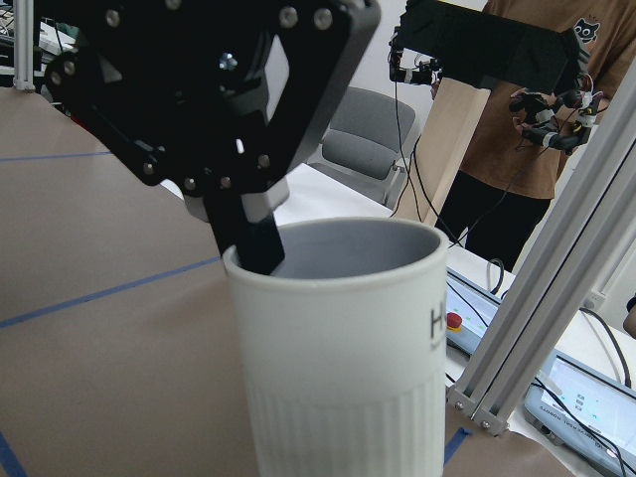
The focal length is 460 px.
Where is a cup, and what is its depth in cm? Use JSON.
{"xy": [343, 328], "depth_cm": 15.4}
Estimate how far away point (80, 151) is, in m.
0.890
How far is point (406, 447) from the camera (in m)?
0.179
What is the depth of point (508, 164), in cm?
140.1
